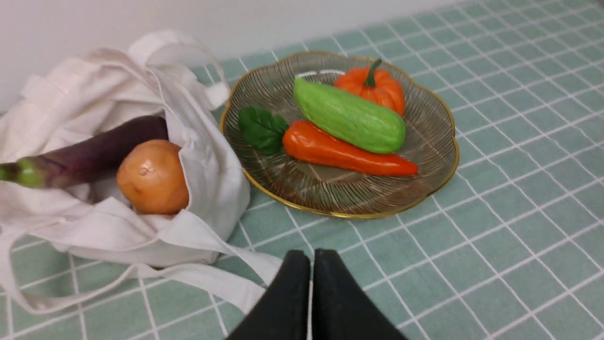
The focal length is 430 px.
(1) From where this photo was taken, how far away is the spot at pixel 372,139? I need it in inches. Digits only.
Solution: 16.2
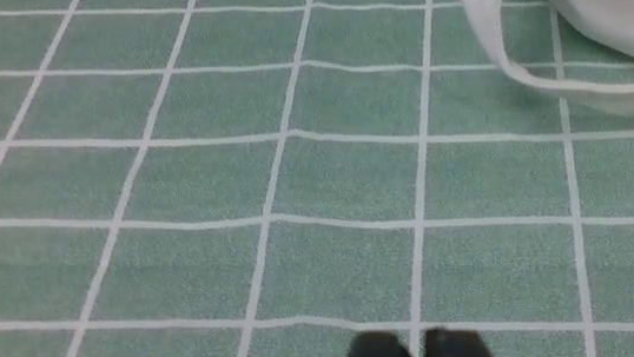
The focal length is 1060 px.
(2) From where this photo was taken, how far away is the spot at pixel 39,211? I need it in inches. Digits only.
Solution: 13.4
